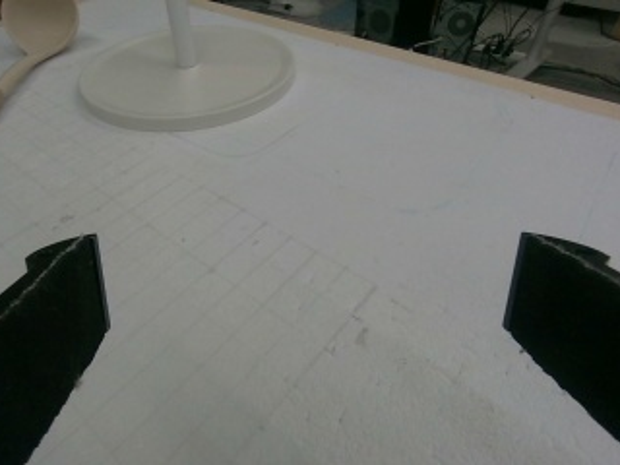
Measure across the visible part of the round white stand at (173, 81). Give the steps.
Real span ≈ 19.5 cm
Endpoints: (85, 95), (293, 64)
Apparent span = √((293 - 85)² + (95 - 64)²) = 210 px
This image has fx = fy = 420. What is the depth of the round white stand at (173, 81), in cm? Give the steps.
Distance from the camera = focal length × real span / apparent span = 420 × 19.5 / 210 = 39.0 cm
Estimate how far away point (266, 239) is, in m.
0.25
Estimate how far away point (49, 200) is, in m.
0.29
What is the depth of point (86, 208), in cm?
28.1
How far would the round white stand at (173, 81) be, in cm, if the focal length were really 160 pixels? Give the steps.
Distance from the camera = focal length × real span / apparent span = 160 × 19.5 / 210 = 14.9 cm
